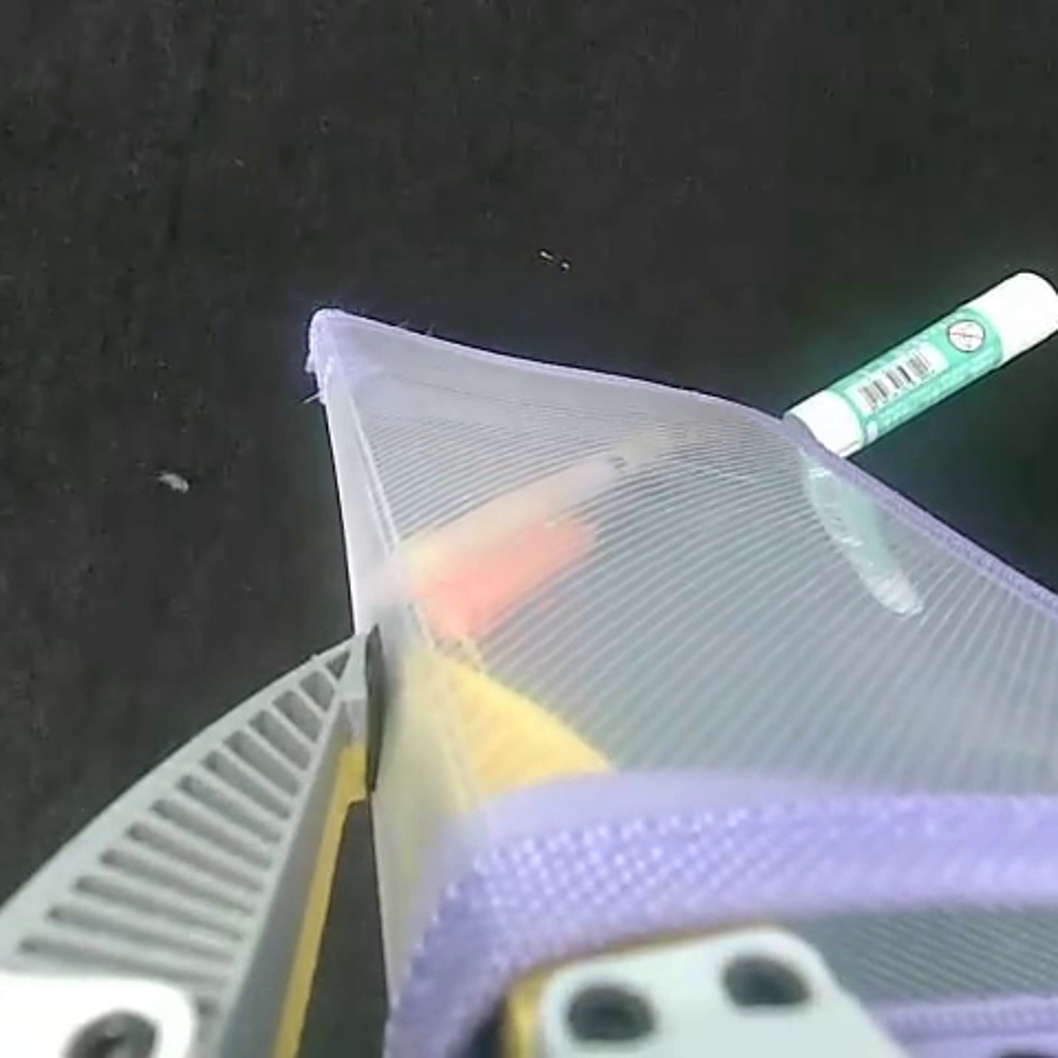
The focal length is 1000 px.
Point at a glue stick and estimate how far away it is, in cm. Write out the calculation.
Location: (929, 358)
Edge pixels: (817, 435), (1055, 291)
Apparent size = √((1055 - 817)² + (435 - 291)²) = 278 px
Real size ≈ 8.4 cm
Distance from the camera = focal length · real size / apparent size = 1000 · 8.4 / 278 = 30.2 cm
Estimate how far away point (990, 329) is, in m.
0.294
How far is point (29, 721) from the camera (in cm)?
27.6
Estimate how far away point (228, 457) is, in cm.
27.6
